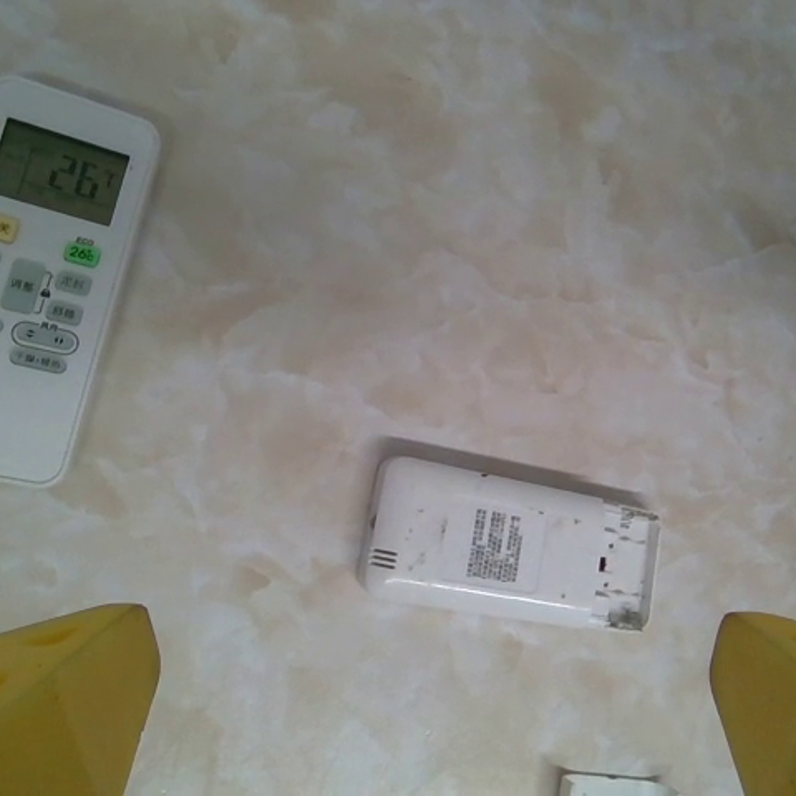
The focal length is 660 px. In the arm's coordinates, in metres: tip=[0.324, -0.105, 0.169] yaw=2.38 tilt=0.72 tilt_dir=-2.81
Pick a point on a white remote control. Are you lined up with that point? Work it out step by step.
White remote control: pixel (15, 299)
Going straight down, the gripper lands at: (273, 565)
Gap right in the picture ≈ -0.088 m
Gap up in the picture ≈ 0.085 m
Picture right, in the arm's axes = (cos(yaw), sin(yaw)) = (cos(2.38), sin(2.38)) = (-0.724, 0.690)
Picture up, in the arm's axes = (-sin(yaw), cos(yaw)) = (-0.690, -0.724)
Move = gap right · picture right + gap up · picture up = -0.088 · (-0.724, 0.690) + 0.085 · (-0.690, -0.724) = (0.005, -0.122) m
Goal = tip + move = (0.324, -0.105) + (0.005, -0.122) = (0.329, -0.227) m
Distance to move = √(0.005² + (-0.122)²) = 0.122 m
Lined up (within 0.02 m)? 0.122 ≥ 0.02, so no
